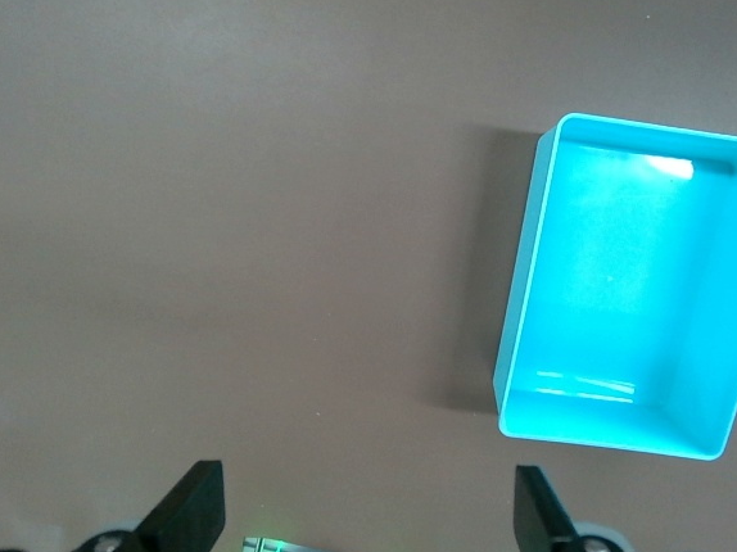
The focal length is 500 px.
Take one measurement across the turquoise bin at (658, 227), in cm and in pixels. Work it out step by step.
Physical span ≈ 31.4 cm
Edge pixels: (620, 448), (680, 130)
Span in the image = √((680 - 620)² + (448 - 130)²) = 324 px
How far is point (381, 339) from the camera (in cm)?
59.2
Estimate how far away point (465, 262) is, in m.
0.570
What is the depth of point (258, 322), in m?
0.588
